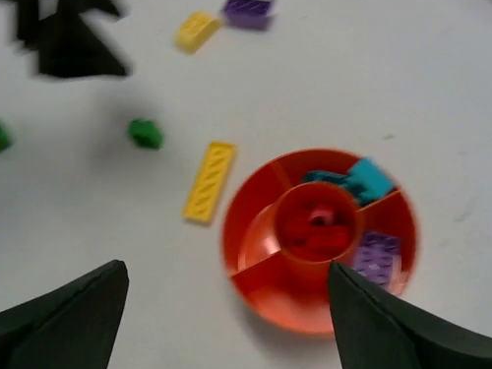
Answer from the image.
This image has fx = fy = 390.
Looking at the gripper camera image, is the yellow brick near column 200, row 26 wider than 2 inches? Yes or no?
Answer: No.
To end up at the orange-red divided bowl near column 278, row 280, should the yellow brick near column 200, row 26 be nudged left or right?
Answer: Right.
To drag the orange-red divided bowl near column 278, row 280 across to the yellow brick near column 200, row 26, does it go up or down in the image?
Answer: Up.
